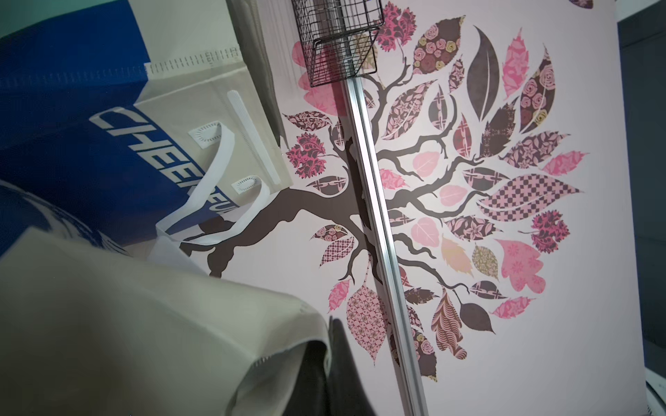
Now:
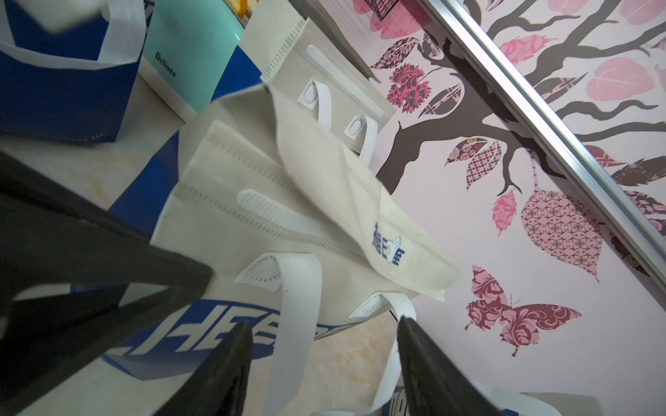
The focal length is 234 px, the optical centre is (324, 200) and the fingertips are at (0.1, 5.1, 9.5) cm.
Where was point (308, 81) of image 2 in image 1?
[213, 120]
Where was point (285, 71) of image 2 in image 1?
[186, 96]
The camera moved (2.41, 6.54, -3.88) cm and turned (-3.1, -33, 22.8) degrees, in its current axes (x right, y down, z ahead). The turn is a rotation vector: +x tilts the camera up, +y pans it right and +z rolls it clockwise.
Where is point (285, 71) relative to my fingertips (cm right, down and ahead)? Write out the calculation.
In image 1: (186, 96)
Lens distortion: small, but non-square pixels can throw off triangulation
Estimated depth ≈ 24.6 cm
Right of the camera ≈ -4.1 cm
Down from the camera ≈ -12.6 cm
From the fingertips = (right, down, depth) − fingertips = (-4.1, -12.6, 24.6) − (0.1, 5.1, 9.5) = (-4.2, -17.7, 15.1) cm
Is that point where the fingertips would close? no
